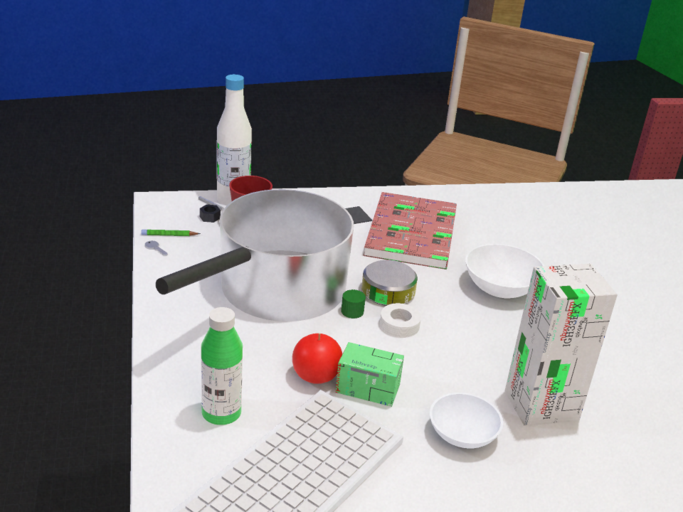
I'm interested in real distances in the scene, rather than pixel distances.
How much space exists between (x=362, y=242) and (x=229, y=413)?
0.49 meters

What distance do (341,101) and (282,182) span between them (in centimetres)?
95.3

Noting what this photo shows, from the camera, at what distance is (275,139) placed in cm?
385.3

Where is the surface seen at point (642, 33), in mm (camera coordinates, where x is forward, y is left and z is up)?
(5139, -1806, 1337)

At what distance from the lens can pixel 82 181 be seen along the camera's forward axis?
337.7 centimetres

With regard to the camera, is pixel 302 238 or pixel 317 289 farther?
pixel 302 238

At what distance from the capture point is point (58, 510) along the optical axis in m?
2.01

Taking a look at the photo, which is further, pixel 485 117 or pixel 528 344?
pixel 485 117

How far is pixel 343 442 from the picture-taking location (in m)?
1.04

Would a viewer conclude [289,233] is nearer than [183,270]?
No

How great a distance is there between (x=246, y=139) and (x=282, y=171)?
2110 mm

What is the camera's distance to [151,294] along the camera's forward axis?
1292 millimetres

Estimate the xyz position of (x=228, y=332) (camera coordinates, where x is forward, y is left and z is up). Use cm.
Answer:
(100.9, 13.3, -9.0)

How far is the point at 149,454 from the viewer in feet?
3.33

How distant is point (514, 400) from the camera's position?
1.13m

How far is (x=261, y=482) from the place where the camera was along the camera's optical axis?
3.186ft

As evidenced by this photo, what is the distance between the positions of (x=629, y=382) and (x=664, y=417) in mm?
74
